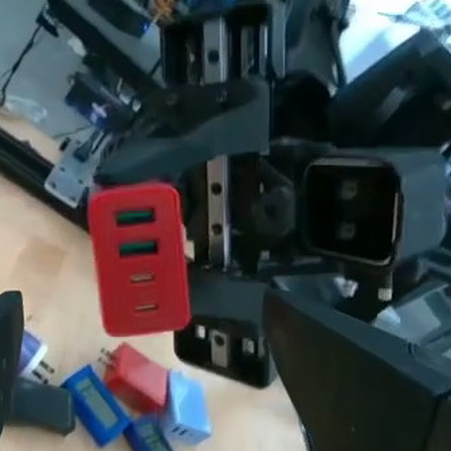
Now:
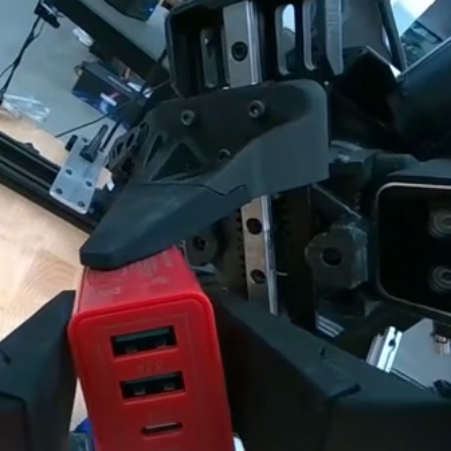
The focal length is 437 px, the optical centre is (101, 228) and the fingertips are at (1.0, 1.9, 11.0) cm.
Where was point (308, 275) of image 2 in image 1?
[253, 230]
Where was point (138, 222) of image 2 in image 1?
[134, 158]
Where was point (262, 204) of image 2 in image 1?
[223, 171]
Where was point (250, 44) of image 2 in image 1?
[221, 52]
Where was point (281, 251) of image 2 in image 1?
[235, 211]
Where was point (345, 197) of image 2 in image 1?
[284, 171]
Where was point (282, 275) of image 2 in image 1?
[236, 233]
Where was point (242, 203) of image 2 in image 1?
[206, 159]
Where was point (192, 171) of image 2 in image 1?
[172, 136]
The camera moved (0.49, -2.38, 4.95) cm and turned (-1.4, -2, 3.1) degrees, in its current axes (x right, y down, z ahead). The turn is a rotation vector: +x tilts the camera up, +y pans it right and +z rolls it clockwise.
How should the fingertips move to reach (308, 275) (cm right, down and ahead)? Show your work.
Same point in image 1: (253, 230)
Lens distortion: small
Without the rotation = (253, 230) rotated by (1.4, 2, -3.1) degrees = (270, 211)
Disparity in y = 211 − 275 = -64 px
Pixels from centre = 211 − 228 = -17 px
Depth = (focal length × move down − pixels from centre × move ahead) / disparity = (437 × (-2.38) − (-17) × 4.95) / (-64) = (-1040.06 − (-84.15)) / (-64) = -955.91 / (-64) = 14.9 cm
Right of the camera = (x − centre x) × depth / focal length = (308 − 101) × 14.9 / 437 = 7.1 cm
Down from the camera = (y − centre y) × depth / focal length = (275 − 228) × 14.9 / 437 = 1.6 cm
Offset = (right, down, depth) − fingertips = (7.1, 1.6, 14.9) − (1.0, 1.9, 11.0) = (6.1, -0.3, 3.9) cm
Would the fingertips close on that exact spot? no
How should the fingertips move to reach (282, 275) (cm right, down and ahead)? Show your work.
Same point in image 1: (236, 233)
Lens distortion: small
Without the rotation = (236, 233) rotated by (1.4, 2, -3.1) degrees = (253, 215)
Disparity in y = 215 − 275 = -60 px
Pixels from centre = 215 − 228 = -13 px
Depth = (focal length × move down − pixels from centre × move ahead) / disparity = (437 × (-2.38) − (-13) × 4.95) / (-60) = (-1040.06 − (-64.35)) / (-60) = -975.71 / (-60) = 16.3 cm
Right of the camera = (x − centre x) × depth / focal length = (282 − 101) × 16.3 / 437 = 6.8 cm
Down from the camera = (y − centre y) × depth / focal length = (275 − 228) × 16.3 / 437 = 1.8 cm
Offset = (right, down, depth) − fingertips = (6.8, 1.8, 16.3) − (1.0, 1.9, 11.0) = (5.8, -0.1, 5.3) cm
Would the fingertips close on that exact spot? no
